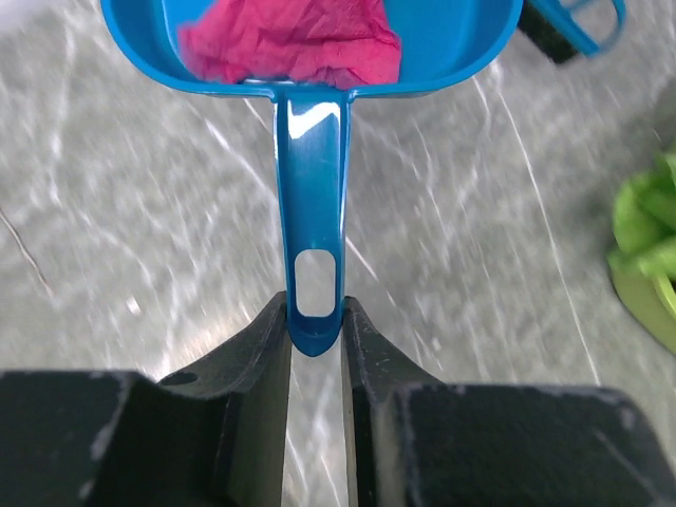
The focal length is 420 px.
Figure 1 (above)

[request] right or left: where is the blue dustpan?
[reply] right
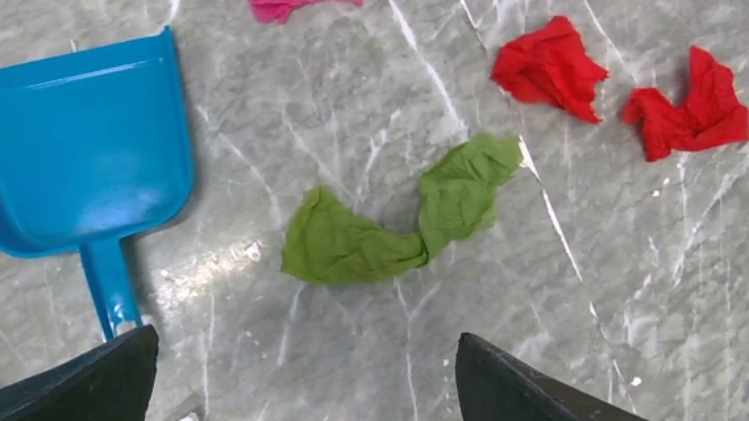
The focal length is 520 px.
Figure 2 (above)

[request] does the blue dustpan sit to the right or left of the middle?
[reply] left
